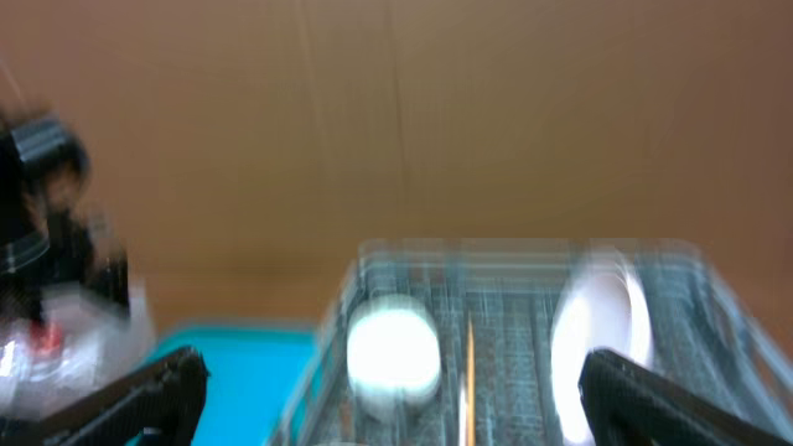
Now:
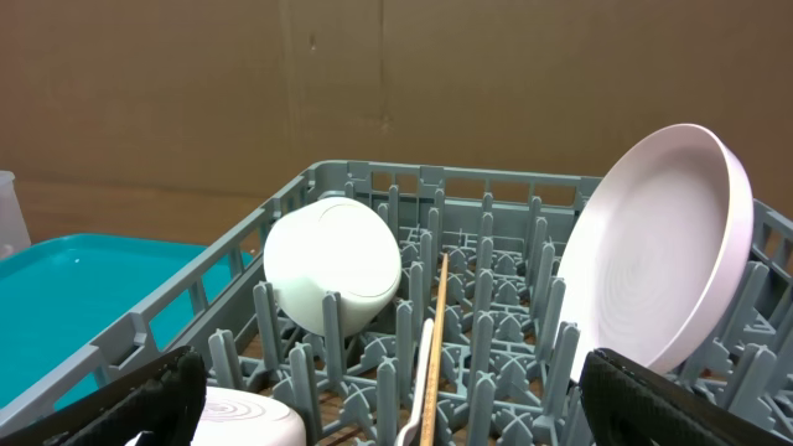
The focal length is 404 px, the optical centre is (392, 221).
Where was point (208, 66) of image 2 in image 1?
[270, 186]
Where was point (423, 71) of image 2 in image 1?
[440, 182]
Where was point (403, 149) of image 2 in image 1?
[430, 239]
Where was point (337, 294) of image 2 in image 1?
[403, 399]
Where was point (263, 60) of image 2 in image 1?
[313, 180]
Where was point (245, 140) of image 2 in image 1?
[303, 238]
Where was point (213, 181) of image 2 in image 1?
[278, 270]
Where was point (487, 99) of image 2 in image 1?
[493, 199]
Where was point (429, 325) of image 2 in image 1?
[465, 406]
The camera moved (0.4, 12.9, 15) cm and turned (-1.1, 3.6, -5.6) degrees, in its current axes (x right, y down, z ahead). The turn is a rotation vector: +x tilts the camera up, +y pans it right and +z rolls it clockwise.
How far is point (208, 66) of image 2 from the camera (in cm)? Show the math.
Match in image 1: (270, 186)
Lens distortion: small
Without the rotation = (270, 186) rotated by (1.1, -3.6, 5.6) degrees = (246, 164)
Shift in y = 164 - 66 = 98 px
Pixels from centre = 164 - 221 = -57 px
Depth = (focal length * move down - pixels from centre * move ahead) / shift = (404 * 12.9 - (-57) * 15) / 98 = (5211.6 - (-855)) / 98 = 6066.6 / 98 = 61.9 cm
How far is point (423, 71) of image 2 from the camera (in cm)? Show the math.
Match in image 1: (440, 182)
Lens distortion: small
Without the rotation = (440, 182) rotated by (1.1, -3.6, 5.6) degrees = (418, 178)
Shift in y = 178 - 71 = 107 px
Pixels from centre = 178 - 221 = -43 px
Depth = (focal length * move down - pixels from centre * move ahead) / shift = (404 * 12.9 - (-43) * 15) / 107 = (5211.6 - (-645)) / 107 = 5856.6 / 107 = 54.7 cm
